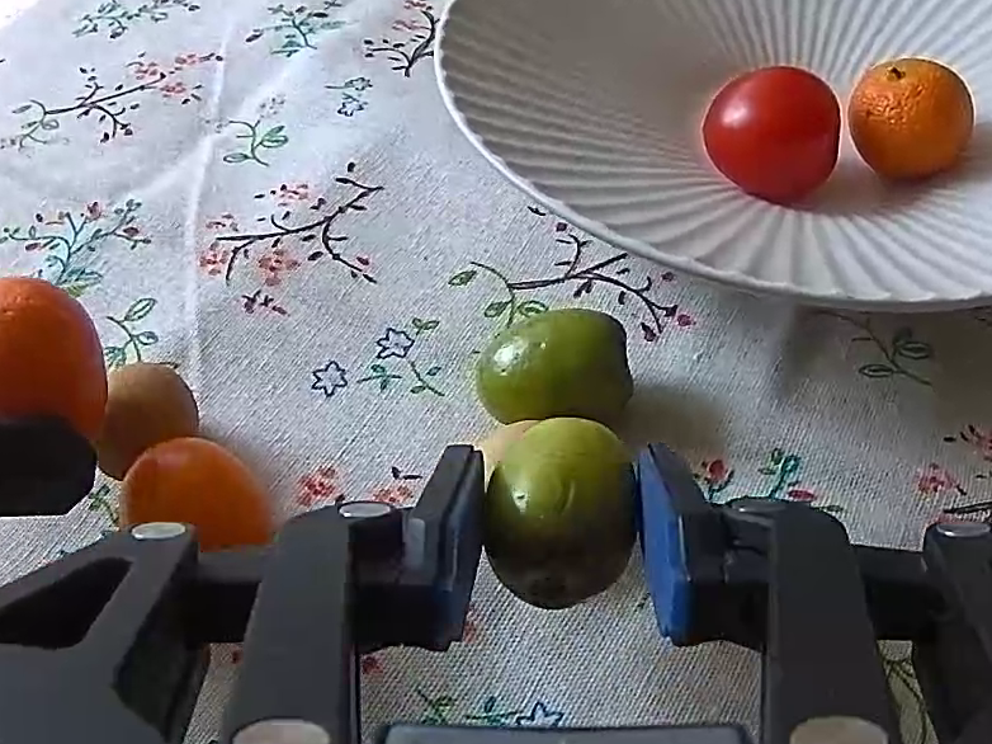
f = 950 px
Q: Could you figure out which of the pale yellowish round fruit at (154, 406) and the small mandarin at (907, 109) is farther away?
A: The small mandarin
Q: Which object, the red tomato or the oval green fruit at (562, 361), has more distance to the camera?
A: The red tomato
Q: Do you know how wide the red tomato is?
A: 1.4 in
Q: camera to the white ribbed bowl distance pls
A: 10.9 in
